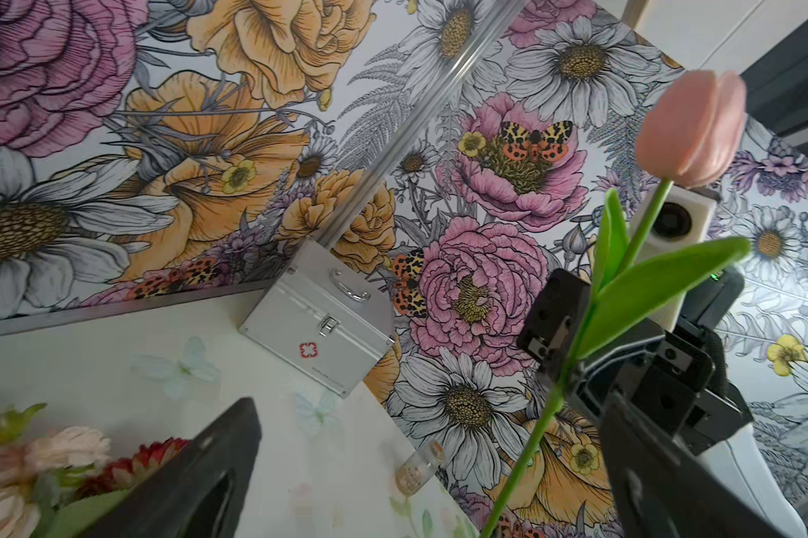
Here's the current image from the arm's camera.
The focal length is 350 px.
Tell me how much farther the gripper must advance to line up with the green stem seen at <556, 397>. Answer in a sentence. The axial distance from the jaws to the green stem seen at <556, 397> is 1.9 in.
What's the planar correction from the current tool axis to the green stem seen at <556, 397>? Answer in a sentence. The in-plane displacement from the gripper axis to the green stem seen at <556, 397> amounts to 2.3 in right and 2.2 in down.
